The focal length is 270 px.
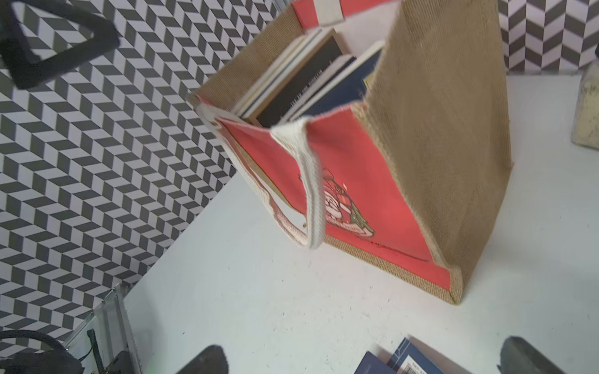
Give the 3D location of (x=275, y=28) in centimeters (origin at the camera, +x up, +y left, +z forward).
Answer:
(18.4, 2.5, 35.9)

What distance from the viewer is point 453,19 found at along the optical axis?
17.3 centimetres

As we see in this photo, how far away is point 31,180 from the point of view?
1.844ft

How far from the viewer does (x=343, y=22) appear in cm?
32.5

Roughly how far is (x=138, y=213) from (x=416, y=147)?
25.97 inches

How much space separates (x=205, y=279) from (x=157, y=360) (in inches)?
4.88

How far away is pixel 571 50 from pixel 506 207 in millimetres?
270

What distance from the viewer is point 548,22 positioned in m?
0.359

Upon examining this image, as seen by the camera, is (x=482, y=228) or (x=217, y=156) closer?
(x=482, y=228)

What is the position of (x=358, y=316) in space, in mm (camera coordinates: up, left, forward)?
(-144, -71, 311)

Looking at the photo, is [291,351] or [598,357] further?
[291,351]

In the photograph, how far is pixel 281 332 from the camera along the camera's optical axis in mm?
357

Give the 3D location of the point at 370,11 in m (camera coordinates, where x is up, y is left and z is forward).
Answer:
(0.174, -0.078, 0.291)

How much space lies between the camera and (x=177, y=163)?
68.5cm

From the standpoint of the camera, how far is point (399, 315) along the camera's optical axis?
286 mm

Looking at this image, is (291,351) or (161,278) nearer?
(291,351)

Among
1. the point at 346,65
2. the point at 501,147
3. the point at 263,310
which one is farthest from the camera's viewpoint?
the point at 263,310

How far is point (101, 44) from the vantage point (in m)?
0.229

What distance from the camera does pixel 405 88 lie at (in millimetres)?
150

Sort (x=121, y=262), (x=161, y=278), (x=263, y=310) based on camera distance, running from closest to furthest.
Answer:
1. (x=263, y=310)
2. (x=161, y=278)
3. (x=121, y=262)

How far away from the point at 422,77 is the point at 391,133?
0.158 feet

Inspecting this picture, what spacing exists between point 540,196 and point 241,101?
1.169ft

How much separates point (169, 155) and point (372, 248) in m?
0.532
